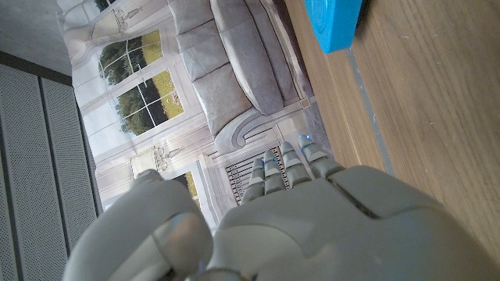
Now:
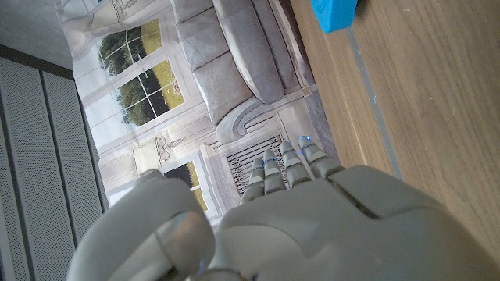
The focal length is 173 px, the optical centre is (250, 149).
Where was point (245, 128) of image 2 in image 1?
[244, 139]
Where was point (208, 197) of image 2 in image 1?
[206, 208]
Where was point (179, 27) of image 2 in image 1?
[179, 38]
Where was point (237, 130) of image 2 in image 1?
[236, 141]
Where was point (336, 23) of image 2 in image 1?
[335, 44]
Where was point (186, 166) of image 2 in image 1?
[184, 176]
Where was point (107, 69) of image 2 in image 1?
[106, 78]
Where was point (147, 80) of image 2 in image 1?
[146, 90]
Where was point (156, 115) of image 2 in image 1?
[155, 124]
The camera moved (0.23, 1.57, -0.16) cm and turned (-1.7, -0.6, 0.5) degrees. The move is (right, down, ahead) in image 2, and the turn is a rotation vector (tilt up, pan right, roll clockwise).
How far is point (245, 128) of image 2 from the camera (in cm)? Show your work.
Match in image 1: (244, 139)
Lens distortion: small
Without the rotation = (244, 139) rotated by (1.7, 0.6, -0.5) degrees = (246, 134)
Shift in y = 134 - 128 = 6 px, too small to triangulate
Depth by eye ≈ 56.4 cm
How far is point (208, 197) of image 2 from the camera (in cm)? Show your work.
Match in image 1: (206, 208)
Lens distortion: small
Without the rotation = (206, 208) rotated by (1.7, 0.6, -0.5) degrees = (209, 203)
Shift in y = 203 - 197 = 6 px, too small to triangulate
Depth by eye ≈ 57.6 cm
